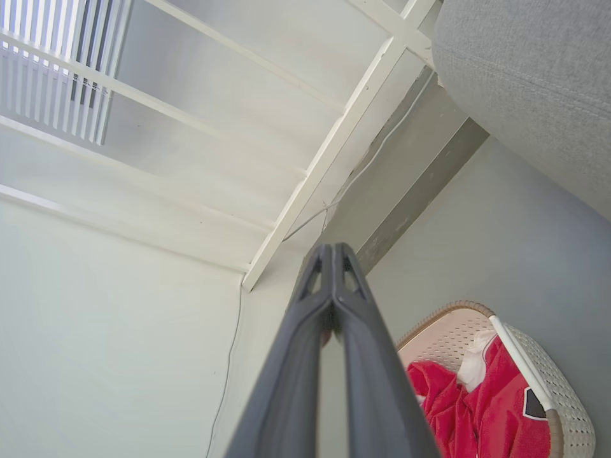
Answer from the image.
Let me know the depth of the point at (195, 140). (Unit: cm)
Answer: 98.9 centimetres
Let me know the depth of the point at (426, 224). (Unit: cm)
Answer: 72.6 centimetres
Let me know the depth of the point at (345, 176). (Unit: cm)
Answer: 109.9 centimetres
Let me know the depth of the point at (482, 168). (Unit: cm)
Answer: 62.9 centimetres
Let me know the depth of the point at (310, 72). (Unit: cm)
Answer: 91.6 centimetres
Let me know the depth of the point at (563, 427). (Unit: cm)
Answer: 26.4 centimetres
